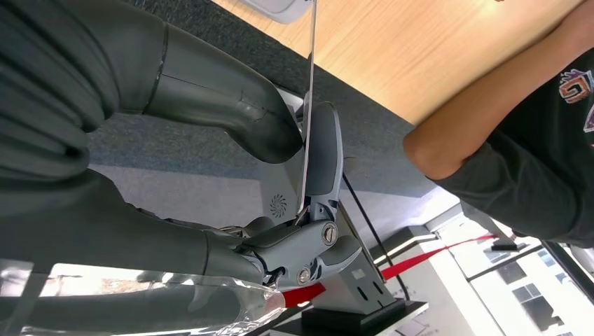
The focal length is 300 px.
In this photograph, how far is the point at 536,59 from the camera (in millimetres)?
425

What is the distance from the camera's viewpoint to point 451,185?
52.3cm

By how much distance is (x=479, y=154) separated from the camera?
0.488 meters

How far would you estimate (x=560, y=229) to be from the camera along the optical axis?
51.8 centimetres

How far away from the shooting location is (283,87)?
1.289m

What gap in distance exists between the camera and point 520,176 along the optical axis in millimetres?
492

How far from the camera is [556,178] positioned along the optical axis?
50.0 cm

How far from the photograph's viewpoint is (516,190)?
0.495 metres
